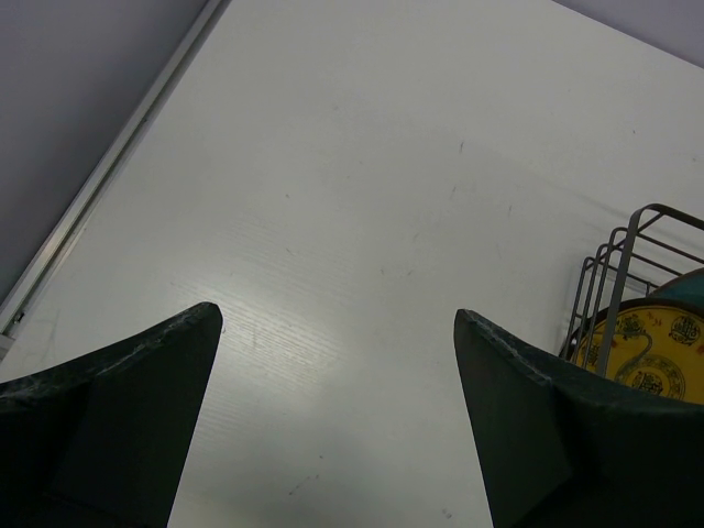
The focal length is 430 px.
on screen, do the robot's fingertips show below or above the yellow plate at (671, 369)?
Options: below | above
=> above
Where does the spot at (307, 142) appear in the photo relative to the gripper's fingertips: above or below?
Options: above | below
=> above
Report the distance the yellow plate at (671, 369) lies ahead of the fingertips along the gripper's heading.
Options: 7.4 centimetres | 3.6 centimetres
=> 7.4 centimetres
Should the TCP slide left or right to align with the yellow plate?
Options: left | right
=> right
